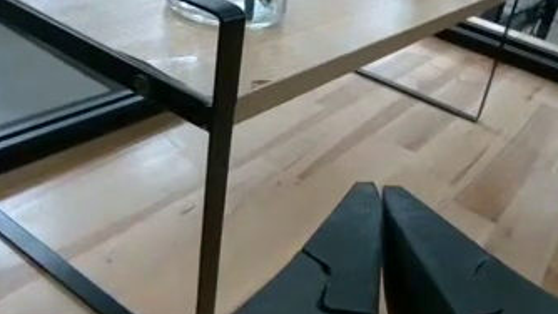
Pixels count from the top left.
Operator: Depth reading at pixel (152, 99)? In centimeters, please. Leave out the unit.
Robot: 20.2
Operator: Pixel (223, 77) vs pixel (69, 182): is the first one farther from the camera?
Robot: no
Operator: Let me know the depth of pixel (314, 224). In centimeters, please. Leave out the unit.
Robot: 37.8
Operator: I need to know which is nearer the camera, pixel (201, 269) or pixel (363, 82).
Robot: pixel (201, 269)
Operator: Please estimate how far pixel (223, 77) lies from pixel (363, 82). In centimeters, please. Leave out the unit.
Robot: 43.4
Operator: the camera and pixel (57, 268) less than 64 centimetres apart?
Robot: yes
